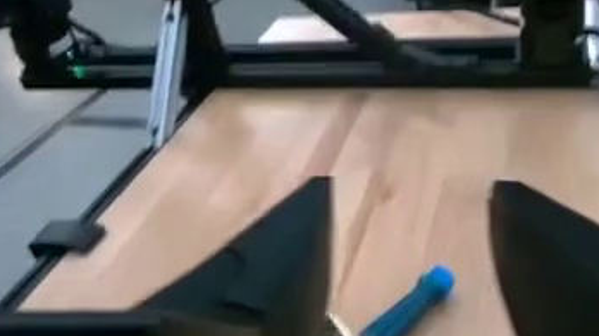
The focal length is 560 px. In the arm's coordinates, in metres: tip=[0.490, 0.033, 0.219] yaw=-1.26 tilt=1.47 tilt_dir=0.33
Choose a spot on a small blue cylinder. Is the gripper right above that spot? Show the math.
Small blue cylinder: at (403, 305)
Where the gripper would land: below the picture
Offset right in the picture ≈ -0.012 m
Offset up in the picture ≈ 0.143 m
Picture right, in the arm's axes = (cos(yaw), sin(yaw)) = (cos(-1.26), sin(-1.26)) = (0.306, -0.952)
Picture up, in the arm's axes = (-sin(yaw), cos(yaw)) = (0.952, 0.306)
Move = offset right · picture right + offset up · picture up = -0.012 · (0.306, -0.952) + 0.143 · (0.952, 0.306) = (0.132, 0.055) m
New position = tip + move = (0.490, 0.033) + (0.132, 0.055) = (0.622, 0.088) m
Length of the move = √(0.132² + 0.055²) = 0.143 m
Lined up (within 0.02 m)? 0.143 ≥ 0.02, so no
